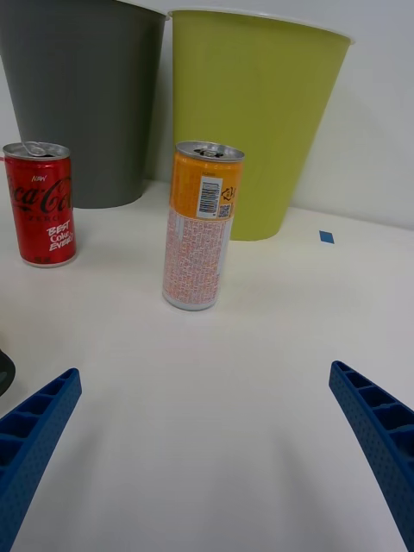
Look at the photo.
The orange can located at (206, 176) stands 5.3 inches high.
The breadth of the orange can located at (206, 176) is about 1.9 inches.
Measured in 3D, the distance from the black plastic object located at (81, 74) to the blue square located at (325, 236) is 14.5 inches.
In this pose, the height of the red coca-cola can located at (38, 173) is 4.1 inches.
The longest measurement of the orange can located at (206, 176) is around 5.4 inches.
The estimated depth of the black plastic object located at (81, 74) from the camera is 14.1 inches.
